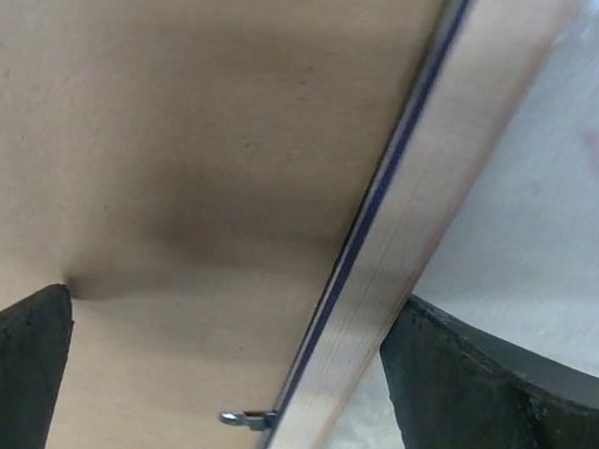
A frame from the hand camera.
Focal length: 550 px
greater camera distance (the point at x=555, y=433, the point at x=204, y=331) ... the point at x=204, y=331
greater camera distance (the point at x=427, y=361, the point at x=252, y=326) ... the point at x=252, y=326
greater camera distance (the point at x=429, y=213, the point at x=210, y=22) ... the point at x=429, y=213
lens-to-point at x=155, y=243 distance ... 14.3 centimetres
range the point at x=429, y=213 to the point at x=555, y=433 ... 6.4 centimetres
